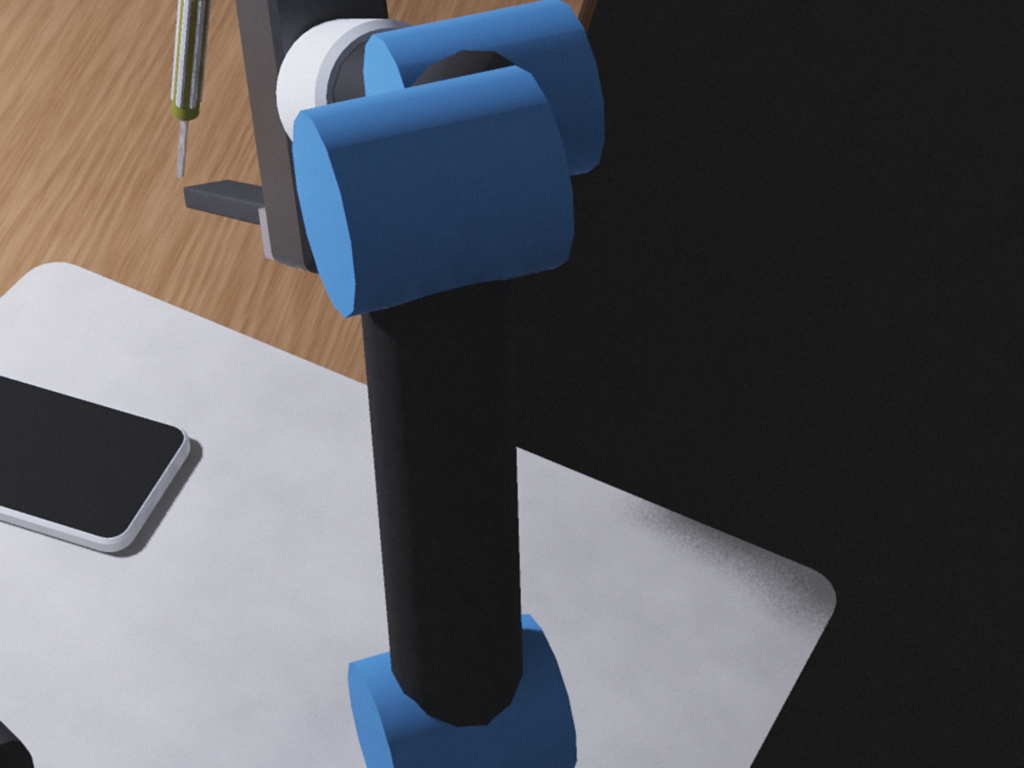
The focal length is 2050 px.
### I'd like the distance from the camera to the surface at [547, 371]. [millimetres] Leave out the unit.
1859

### Which has the lower depth value, the surface at [310, 656] or the surface at [988, 443]?
surface at [310, 656]

### In terms of depth, which comes first from the camera: the surface at [262, 113] or the surface at [120, 337]?
surface at [262, 113]

